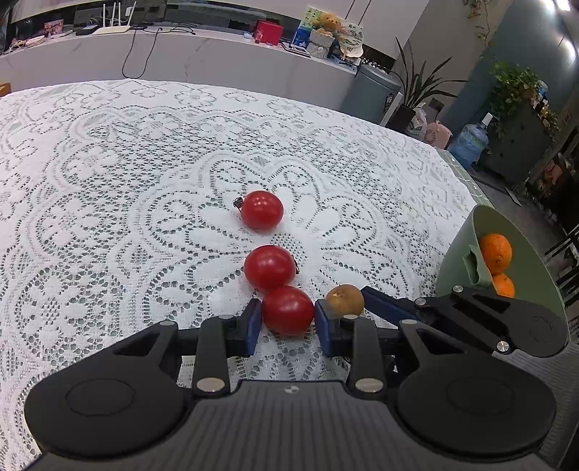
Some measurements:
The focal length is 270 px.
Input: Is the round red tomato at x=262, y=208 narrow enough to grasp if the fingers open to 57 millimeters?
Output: yep
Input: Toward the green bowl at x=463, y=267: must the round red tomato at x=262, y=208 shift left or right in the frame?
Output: right
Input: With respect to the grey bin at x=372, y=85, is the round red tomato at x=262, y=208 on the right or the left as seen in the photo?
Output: left
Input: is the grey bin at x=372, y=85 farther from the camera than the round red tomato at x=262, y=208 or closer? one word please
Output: farther
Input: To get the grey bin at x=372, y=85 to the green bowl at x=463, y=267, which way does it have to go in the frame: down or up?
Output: down
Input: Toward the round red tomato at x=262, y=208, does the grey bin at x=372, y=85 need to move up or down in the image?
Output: down
